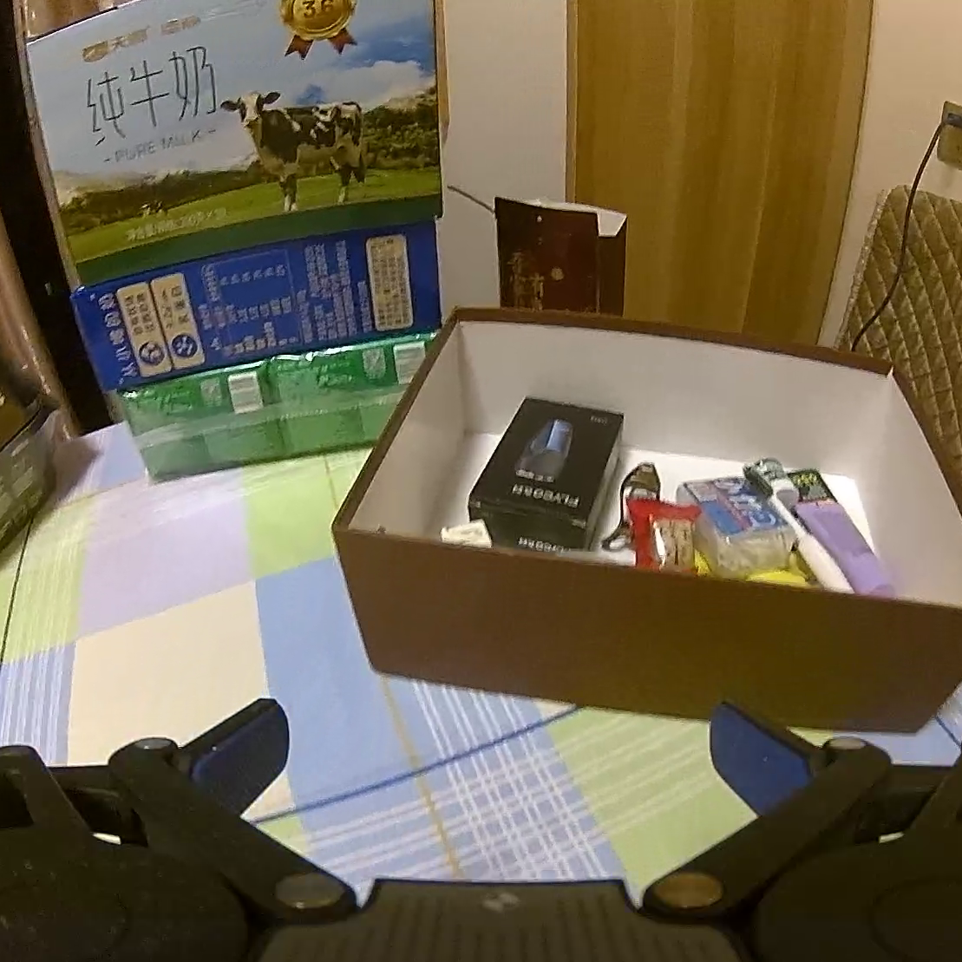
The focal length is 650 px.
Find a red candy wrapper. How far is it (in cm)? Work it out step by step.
Position in the image: (660, 523)
Edges: (633, 532), (692, 537)
Span in pixels = √((692 - 633)² + (537 - 532)²) = 59 px
True span ≈ 3.7 cm
Distance = focal length × true span / span in pixels = 650 × 3.7 / 59 = 40.8 cm
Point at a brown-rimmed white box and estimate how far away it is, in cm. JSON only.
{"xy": [583, 628], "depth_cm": 30.2}
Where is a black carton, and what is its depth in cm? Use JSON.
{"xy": [545, 483], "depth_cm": 41.8}
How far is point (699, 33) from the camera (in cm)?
52.3
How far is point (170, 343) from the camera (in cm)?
42.2
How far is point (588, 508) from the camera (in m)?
0.401
